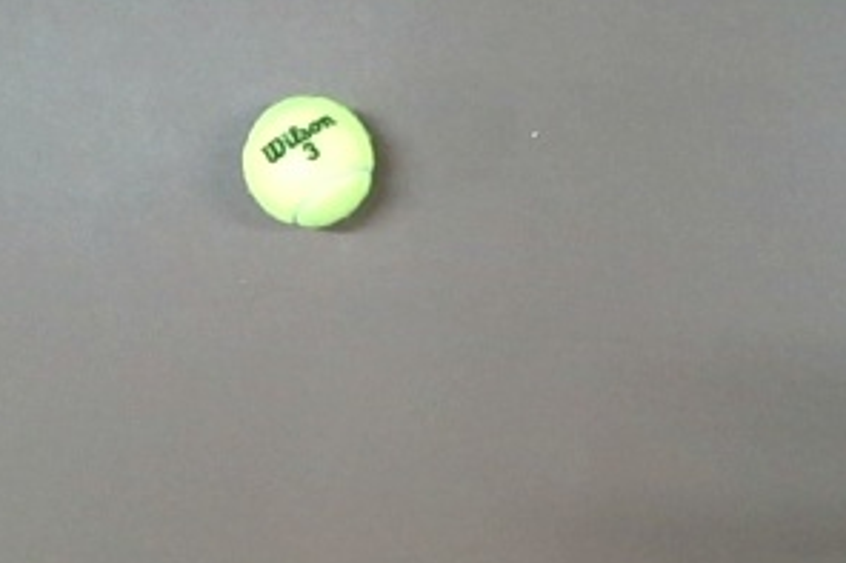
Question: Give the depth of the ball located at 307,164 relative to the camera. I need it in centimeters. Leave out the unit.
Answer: 56.4

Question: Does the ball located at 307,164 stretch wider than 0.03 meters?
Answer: Yes

